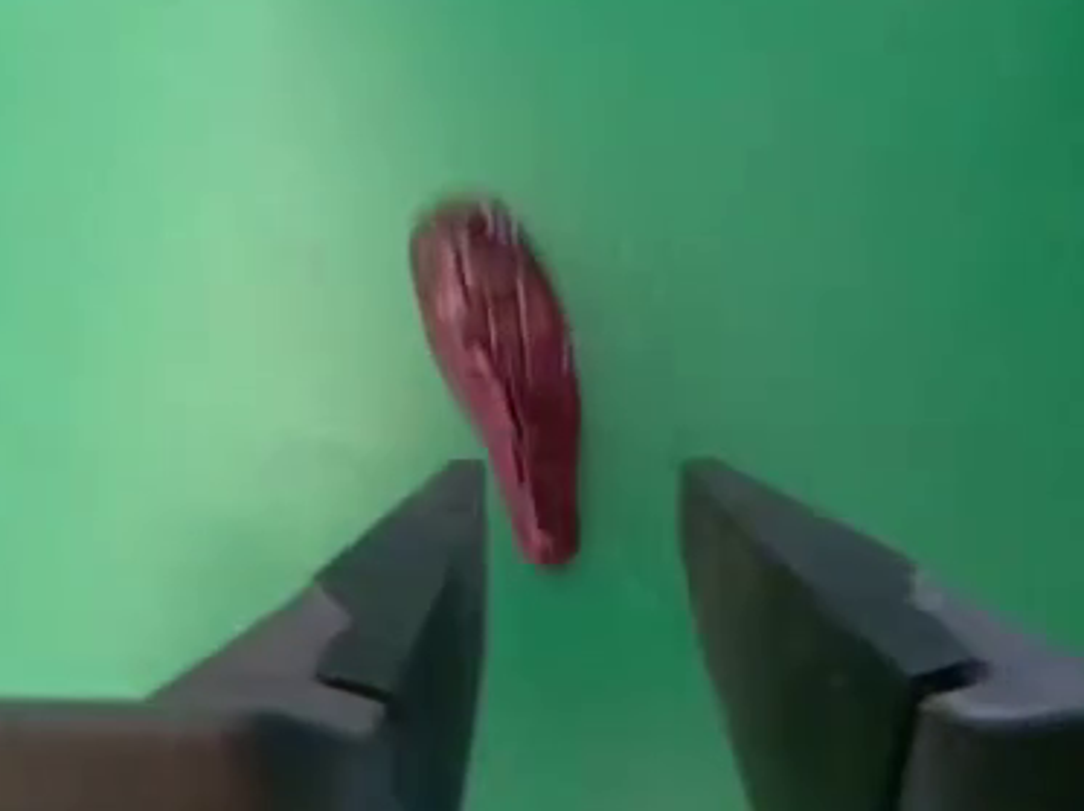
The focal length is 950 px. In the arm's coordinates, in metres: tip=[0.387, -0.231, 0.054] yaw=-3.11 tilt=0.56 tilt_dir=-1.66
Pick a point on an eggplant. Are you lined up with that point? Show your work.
Eggplant: pixel (501, 373)
Spot straight below the gripper: (538, 529)
Gap right in the picture ~ -0.007 m
Gap up in the picture ~ 0.024 m
Picture right, in the arm's axes = (cos(yaw), sin(yaw)) = (cos(-3.11), sin(-3.11)) = (-1.000, -0.032)
Picture up, in the arm's axes = (-sin(yaw), cos(yaw)) = (0.032, -1.000)
Move = gap right * picture right + gap up * picture up = -0.007 * (-1.000, -0.032) + 0.024 * (0.032, -1.000) = (0.008, -0.024) m
Goal = tip + move = (0.387, -0.231) + (0.008, -0.024) = (0.395, -0.255) m
Distance to move = sqrt(0.008**2 + (-0.024)**2) = 0.025 m
Lined up (within 0.02 m)? 0.025 >= 0.02, so no
